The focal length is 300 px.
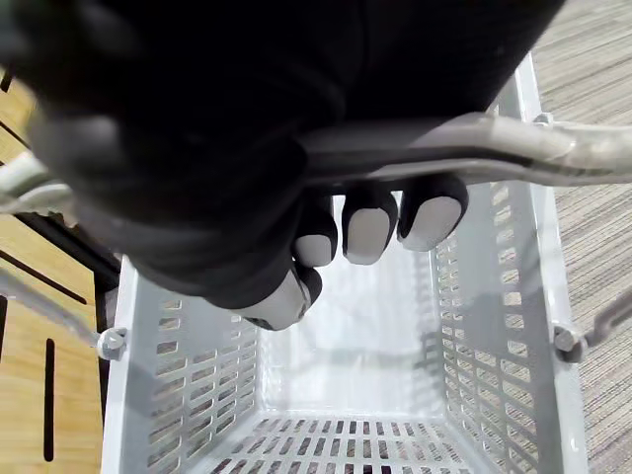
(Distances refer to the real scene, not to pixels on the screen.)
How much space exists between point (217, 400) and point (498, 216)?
0.261 metres

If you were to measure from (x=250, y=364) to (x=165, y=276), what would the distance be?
0.948 ft

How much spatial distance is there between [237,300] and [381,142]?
53mm

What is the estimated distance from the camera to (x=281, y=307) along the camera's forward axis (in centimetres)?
9.4

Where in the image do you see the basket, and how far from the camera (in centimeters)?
(346, 346), 33.8 centimeters

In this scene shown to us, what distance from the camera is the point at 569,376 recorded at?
0.449 feet

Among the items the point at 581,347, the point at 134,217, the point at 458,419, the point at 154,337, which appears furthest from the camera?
the point at 458,419

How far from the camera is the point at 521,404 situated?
168 millimetres

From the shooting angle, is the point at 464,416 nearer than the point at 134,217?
No

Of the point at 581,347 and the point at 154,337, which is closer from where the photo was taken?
the point at 581,347

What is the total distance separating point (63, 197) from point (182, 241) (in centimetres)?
4.0

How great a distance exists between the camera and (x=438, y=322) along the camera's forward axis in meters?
0.330

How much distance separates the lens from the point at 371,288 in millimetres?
347

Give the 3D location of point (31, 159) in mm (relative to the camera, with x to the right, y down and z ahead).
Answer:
(-65, -21, 69)

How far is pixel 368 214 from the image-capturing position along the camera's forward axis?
0.283 feet

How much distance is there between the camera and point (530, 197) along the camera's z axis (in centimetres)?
15.5

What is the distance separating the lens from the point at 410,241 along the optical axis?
0.328 ft

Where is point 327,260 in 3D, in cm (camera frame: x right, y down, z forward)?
(0.7, 0.4, 10.4)
